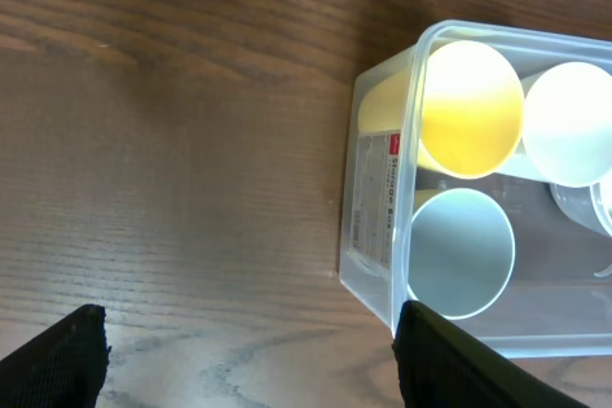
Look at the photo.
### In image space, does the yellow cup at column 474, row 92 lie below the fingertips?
No.

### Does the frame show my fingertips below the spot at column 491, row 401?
No.

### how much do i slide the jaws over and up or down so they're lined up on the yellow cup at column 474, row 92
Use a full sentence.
Aligning the claw with the yellow cup at column 474, row 92 in the tool frame takes 13.6 centimetres to the right and 1.0 centimetres up.

